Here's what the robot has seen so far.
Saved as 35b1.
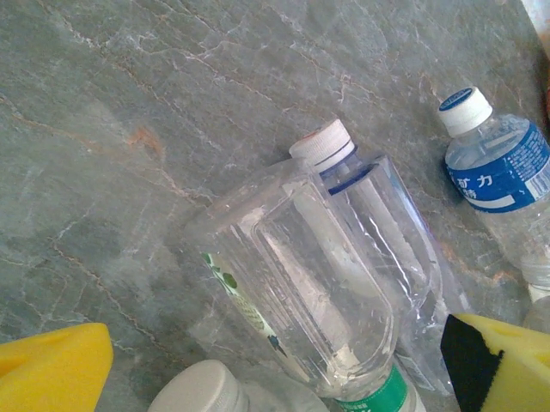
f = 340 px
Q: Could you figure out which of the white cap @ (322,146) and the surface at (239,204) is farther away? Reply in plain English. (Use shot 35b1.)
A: I think the white cap @ (322,146).
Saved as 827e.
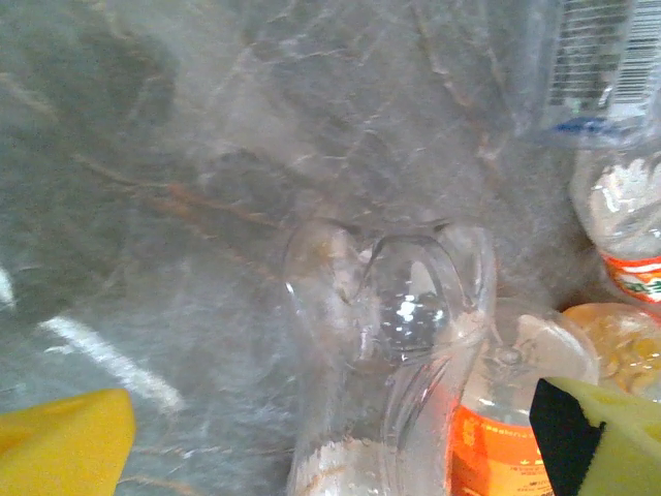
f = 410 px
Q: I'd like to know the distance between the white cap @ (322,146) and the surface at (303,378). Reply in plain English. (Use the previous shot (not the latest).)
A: roughly 4.3 in
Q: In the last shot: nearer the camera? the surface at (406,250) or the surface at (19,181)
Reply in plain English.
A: Going with the surface at (19,181).
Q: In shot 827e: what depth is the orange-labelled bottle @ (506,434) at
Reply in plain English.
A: I'd say 6.0 in.
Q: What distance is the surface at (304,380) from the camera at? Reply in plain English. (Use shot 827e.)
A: The depth is 6.4 in.
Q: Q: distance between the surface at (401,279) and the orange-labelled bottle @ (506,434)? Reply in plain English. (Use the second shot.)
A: Around 2.9 in, point to point.
